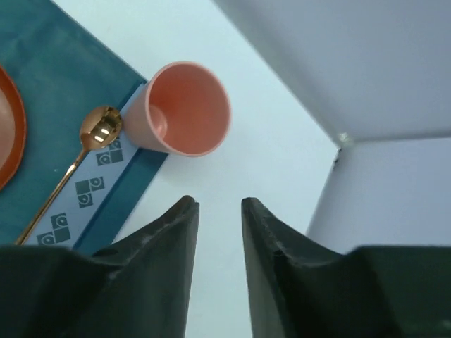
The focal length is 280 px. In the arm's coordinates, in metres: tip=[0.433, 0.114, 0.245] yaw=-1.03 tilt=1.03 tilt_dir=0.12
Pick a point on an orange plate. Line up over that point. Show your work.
Orange plate: at (13, 121)
Going straight down, the gripper lands at: (116, 185)
Gap right in the image ≈ -0.104 m
Gap up in the image ≈ 0.067 m
Image right, in the arm's axes = (cos(yaw), sin(yaw)) = (cos(-1.03), sin(-1.03)) = (0.515, -0.857)
Image up, in the arm's axes = (-sin(yaw), cos(yaw)) = (0.857, 0.515)
Move = gap right * image right + gap up * image up = -0.104 * (0.515, -0.857) + 0.067 * (0.857, 0.515) = (0.004, 0.124) m
Goal = tip + move = (0.433, 0.114) + (0.004, 0.124) = (0.437, 0.238) m
Length of the move = sqrt(0.004^2 + 0.124^2) = 0.124 m
Already lined up (within 0.02 m)? 0.124 >= 0.02, so no
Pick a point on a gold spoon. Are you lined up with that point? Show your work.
Gold spoon: at (101, 128)
Going straight down, the gripper lands at: (116, 185)
Gap right in the image ≈ -0.021 m
Gap up in the image ≈ 0.068 m
Image right, in the arm's axes = (cos(yaw), sin(yaw)) = (cos(-1.03), sin(-1.03)) = (0.515, -0.857)
Image up, in the arm's axes = (-sin(yaw), cos(yaw)) = (0.857, 0.515)
Move = gap right * image right + gap up * image up = -0.021 * (0.515, -0.857) + 0.068 * (0.857, 0.515) = (0.047, 0.053) m
Goal = tip + move = (0.433, 0.114) + (0.047, 0.053) = (0.480, 0.167) m
Length of the move = sqrt(0.047^2 + 0.053^2) = 0.071 m
Lined up (within 0.02 m)? 0.071 >= 0.02, so no
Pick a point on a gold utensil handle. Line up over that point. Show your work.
Gold utensil handle: at (25, 234)
Going straight down, the gripper lands at: (116, 185)
Gap right in the image ≈ -0.091 m
Gap up in the image ≈ -0.049 m
Image right, in the arm's axes = (cos(yaw), sin(yaw)) = (cos(-1.03), sin(-1.03)) = (0.515, -0.857)
Image up, in the arm's axes = (-sin(yaw), cos(yaw)) = (0.857, 0.515)
Move = gap right * image right + gap up * image up = -0.091 * (0.515, -0.857) + (-0.049) * (0.857, 0.515) = (-0.089, 0.053) m
Goal = tip + move = (0.433, 0.114) + (-0.089, 0.053) = (0.344, 0.167) m
Length of the move = sqrt((-0.089)^2 + 0.053^2) = 0.104 m
Already lined up (within 0.02 m)? 0.104 >= 0.02, so no
